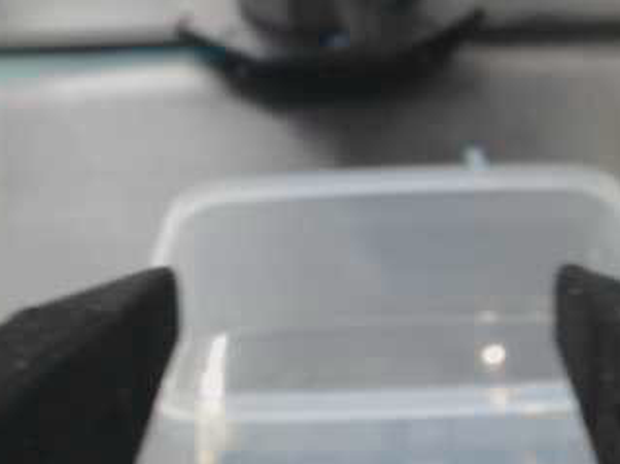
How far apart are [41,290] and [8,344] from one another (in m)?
0.518

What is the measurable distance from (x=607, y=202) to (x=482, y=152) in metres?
0.160

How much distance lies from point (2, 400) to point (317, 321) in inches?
18.86

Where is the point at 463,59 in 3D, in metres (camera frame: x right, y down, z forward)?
(0.094, -0.105, 0.769)

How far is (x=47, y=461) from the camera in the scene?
11.4cm

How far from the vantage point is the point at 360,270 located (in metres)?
0.572

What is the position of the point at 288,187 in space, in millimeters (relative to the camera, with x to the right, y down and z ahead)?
(-9, -20, 557)

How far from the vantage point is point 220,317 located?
57.1 centimetres

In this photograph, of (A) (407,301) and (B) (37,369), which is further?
(A) (407,301)

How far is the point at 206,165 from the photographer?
0.697 metres

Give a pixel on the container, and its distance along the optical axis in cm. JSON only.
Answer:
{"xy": [409, 352], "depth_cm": 56.5}

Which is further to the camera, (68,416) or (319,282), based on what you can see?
(319,282)

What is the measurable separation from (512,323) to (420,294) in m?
0.044

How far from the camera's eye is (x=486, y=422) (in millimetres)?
443

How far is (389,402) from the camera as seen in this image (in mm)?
444

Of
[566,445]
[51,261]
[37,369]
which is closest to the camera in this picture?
[37,369]

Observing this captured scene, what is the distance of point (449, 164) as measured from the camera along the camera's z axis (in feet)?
2.249

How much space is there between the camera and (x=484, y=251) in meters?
0.566
